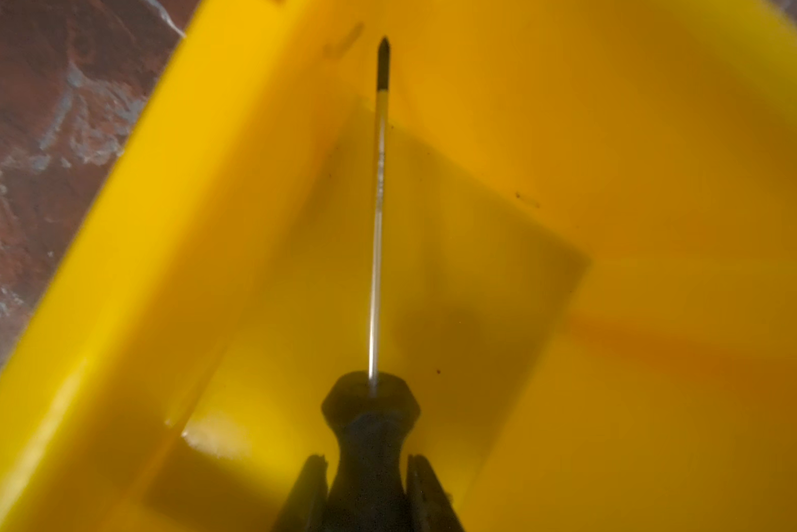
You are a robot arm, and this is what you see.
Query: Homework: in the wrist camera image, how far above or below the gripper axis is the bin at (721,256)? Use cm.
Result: 5.4 cm up.
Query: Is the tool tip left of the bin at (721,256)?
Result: Yep.
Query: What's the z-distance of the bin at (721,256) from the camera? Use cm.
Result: 8.3 cm.
